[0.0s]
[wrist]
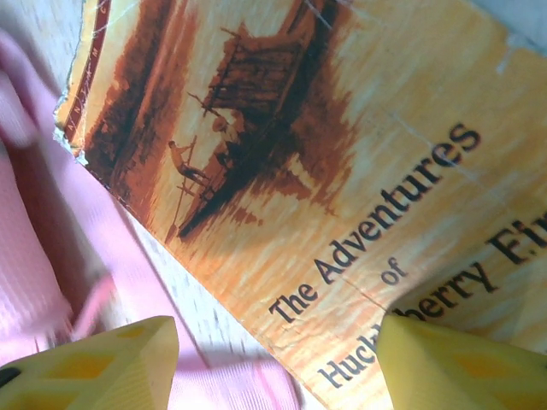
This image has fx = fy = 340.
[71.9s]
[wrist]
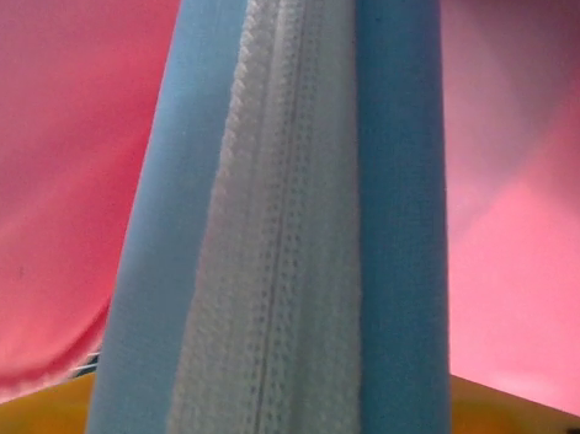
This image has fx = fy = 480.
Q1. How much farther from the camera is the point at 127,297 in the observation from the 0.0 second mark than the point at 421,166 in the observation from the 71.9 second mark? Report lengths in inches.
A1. 4.0

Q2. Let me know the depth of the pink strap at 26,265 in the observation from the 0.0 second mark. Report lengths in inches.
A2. 5.7

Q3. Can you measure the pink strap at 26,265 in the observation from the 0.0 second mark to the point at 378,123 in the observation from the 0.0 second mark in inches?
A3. 6.1

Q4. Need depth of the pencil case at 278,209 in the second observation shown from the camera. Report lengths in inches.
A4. 2.2

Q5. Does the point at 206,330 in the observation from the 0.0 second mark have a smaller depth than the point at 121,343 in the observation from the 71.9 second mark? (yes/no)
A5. No

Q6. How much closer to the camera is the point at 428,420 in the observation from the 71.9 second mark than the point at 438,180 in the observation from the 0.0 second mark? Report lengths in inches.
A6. 0.9

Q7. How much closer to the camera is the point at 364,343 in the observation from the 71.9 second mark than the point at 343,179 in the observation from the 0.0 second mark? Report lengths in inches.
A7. 1.3

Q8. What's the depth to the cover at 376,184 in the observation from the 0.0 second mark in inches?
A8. 3.4

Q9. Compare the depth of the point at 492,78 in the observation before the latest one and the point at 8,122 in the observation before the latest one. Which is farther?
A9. point at 8,122 in the observation before the latest one

